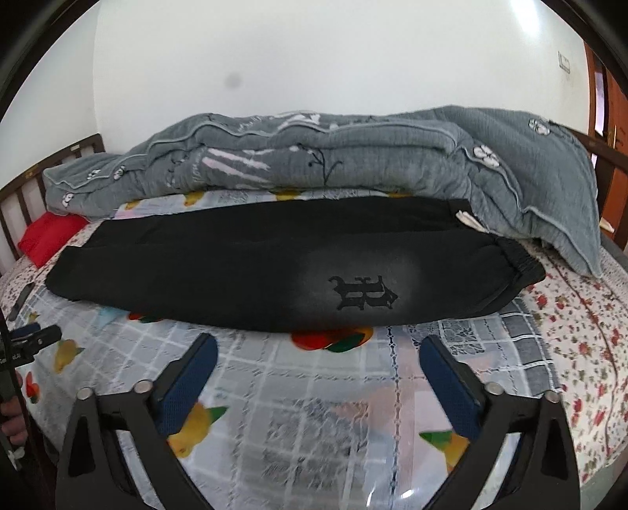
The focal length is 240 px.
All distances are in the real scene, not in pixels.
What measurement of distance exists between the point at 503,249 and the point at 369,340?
0.234m

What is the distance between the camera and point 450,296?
237 mm

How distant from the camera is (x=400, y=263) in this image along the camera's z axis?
27.8 cm

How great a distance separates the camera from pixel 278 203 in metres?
0.479

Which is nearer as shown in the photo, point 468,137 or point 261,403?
point 261,403

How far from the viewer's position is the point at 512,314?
225 millimetres

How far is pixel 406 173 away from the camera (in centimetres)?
43.6

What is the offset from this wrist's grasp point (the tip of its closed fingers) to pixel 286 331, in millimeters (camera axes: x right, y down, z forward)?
(-33, 28, 105)

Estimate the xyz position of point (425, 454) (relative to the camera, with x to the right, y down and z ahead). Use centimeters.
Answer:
(8.3, 14.5, 13.2)

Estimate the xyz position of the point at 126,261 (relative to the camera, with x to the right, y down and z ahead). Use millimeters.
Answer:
(-337, -9, 326)

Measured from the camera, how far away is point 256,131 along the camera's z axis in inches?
19.36

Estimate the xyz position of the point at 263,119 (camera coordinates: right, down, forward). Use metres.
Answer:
(-0.153, -0.405, 0.564)

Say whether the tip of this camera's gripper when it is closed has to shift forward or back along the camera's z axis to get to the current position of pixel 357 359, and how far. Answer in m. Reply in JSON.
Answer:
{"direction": "forward", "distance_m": 0.079}

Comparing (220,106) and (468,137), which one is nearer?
(468,137)

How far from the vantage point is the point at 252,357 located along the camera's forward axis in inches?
8.41

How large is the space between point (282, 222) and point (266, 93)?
0.555 meters

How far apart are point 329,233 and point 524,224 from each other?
1.327 ft

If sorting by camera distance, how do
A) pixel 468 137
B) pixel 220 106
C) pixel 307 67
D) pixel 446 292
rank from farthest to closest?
pixel 220 106 > pixel 307 67 > pixel 468 137 > pixel 446 292

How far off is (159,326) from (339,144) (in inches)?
17.30

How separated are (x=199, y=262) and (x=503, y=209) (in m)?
0.559

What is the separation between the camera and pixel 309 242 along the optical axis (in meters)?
0.314

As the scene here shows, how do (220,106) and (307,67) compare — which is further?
(220,106)

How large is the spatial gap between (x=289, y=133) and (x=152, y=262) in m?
0.368

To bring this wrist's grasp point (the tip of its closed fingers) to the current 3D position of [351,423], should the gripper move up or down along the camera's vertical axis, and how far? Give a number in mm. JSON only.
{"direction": "down", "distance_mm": 86}

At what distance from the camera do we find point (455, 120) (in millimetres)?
490

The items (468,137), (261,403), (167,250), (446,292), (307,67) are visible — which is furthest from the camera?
(307,67)

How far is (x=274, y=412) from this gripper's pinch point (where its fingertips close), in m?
0.098
